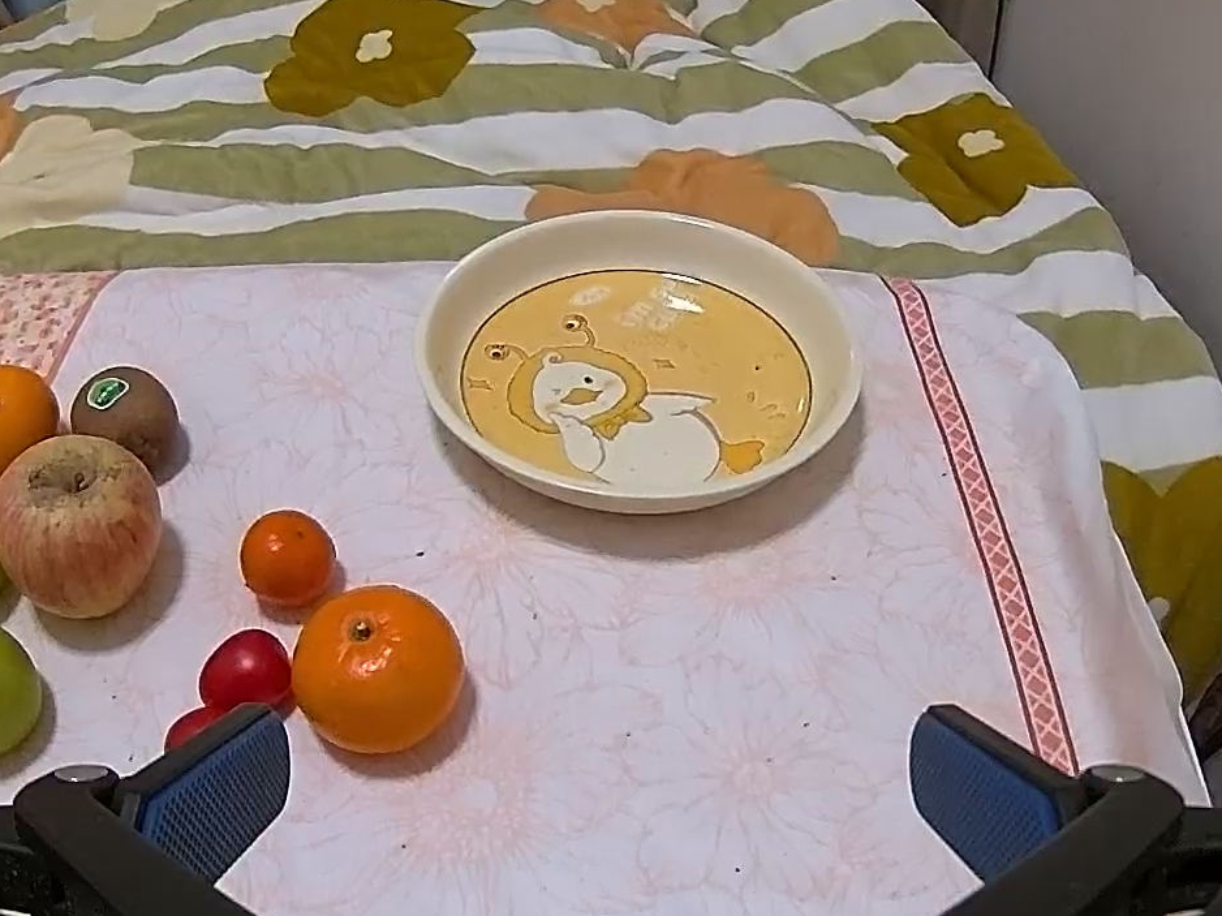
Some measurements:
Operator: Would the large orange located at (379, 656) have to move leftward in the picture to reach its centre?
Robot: No.
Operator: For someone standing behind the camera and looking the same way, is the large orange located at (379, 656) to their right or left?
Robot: Left.
